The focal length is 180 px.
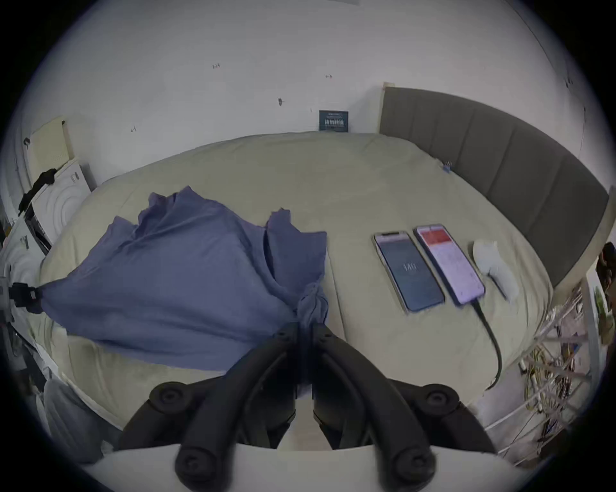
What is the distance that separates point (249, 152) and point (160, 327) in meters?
0.629

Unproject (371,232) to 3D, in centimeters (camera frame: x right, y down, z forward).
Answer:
(10.6, -2.3, 29.5)

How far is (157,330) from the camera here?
0.153m

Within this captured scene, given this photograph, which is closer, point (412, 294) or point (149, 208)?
point (412, 294)

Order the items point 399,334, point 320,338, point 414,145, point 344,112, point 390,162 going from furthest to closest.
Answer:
1. point 344,112
2. point 414,145
3. point 390,162
4. point 399,334
5. point 320,338

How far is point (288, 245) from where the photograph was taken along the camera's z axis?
248 mm

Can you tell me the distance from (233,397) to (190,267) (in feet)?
0.738

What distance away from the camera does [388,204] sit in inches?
13.61

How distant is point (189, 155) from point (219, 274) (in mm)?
817

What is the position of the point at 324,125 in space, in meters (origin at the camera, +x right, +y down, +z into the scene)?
(0.099, -0.716, 0.927)

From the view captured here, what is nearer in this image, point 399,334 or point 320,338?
point 320,338

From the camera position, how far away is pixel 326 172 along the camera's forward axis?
1.435 feet

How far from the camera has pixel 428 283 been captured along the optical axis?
0.727 feet

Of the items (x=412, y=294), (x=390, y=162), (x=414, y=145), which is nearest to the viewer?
(x=412, y=294)

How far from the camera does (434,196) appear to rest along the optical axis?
364mm

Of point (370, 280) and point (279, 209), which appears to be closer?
point (370, 280)

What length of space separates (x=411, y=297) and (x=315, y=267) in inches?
5.33

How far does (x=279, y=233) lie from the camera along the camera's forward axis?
0.261 metres

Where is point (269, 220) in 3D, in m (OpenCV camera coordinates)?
(-0.064, -0.042, 0.292)

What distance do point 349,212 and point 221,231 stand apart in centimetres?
22.4

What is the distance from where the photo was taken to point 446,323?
0.180 m

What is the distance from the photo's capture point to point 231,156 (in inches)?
22.74

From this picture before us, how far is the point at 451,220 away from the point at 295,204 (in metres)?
0.334
